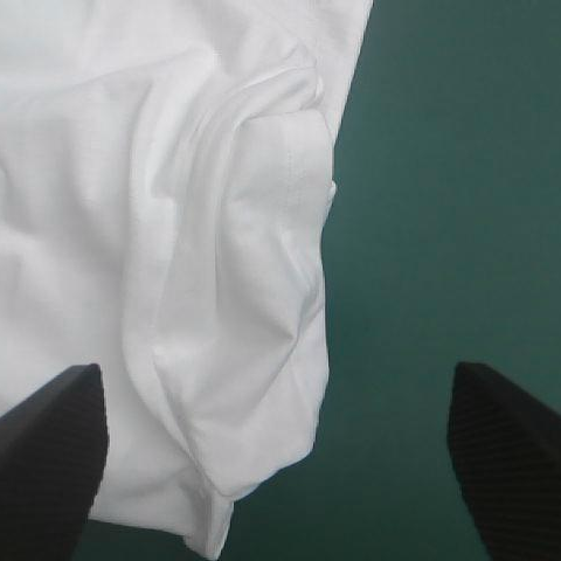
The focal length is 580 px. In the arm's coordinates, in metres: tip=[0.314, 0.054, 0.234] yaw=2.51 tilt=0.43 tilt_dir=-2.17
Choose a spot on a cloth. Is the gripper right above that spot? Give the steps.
Cloth: pixel (113, 186)
Going straight down, the gripper lands at: (274, 343)
Error right in the picture ≈ -0.076 m
Error up in the picture ≈ 0.071 m
Picture right, in the arm's axes = (cos(yaw), sin(yaw)) = (cos(2.51), sin(2.51)) = (-0.807, 0.590)
Picture up, in the arm's axes = (-sin(yaw), cos(yaw)) = (-0.590, -0.807)
Move = error right × picture right + error up × picture up = -0.076 × (-0.807, 0.590) + 0.071 × (-0.590, -0.807) = (0.019, -0.102) m
Target = tip + move = (0.314, 0.054) + (0.019, -0.102) = (0.333, -0.048) m
Distance to move = √(0.019² + (-0.102)²) = 0.104 m
Lined up (within 0.02 m)? 0.104 ≥ 0.02, so no
